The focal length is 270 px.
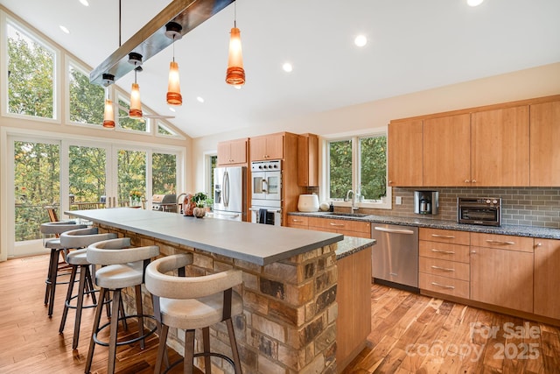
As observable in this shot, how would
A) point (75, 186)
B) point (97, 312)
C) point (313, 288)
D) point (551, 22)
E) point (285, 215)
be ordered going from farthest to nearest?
1. point (75, 186)
2. point (285, 215)
3. point (551, 22)
4. point (97, 312)
5. point (313, 288)

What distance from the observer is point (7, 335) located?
237cm

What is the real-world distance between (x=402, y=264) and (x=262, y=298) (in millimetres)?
2466

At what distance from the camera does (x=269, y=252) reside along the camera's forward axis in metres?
1.22

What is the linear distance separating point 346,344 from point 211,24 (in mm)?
4004

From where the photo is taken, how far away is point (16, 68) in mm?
4980

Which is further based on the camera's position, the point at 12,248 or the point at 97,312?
the point at 12,248

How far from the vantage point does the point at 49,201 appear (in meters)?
5.24

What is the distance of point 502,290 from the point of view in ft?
8.85

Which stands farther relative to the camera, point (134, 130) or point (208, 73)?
point (134, 130)

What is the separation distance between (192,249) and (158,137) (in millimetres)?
5657

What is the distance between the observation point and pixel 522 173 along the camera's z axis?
9.07 ft

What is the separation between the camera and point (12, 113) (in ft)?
16.0

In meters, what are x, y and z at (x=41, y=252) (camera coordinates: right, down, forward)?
(-4.59, 1.26, 5.17)

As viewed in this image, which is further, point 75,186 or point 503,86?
point 75,186

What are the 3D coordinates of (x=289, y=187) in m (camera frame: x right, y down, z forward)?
(0.16, 0.01, 4.57)

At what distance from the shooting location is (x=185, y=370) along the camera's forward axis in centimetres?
127

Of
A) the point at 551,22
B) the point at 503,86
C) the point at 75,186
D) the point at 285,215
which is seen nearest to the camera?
the point at 551,22

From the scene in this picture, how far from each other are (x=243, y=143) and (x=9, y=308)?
3.86 metres

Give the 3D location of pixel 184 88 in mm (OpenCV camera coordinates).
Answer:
(-1913, -1957, 5363)

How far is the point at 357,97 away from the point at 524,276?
299 centimetres

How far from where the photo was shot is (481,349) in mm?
2164

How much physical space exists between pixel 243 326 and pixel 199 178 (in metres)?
6.24
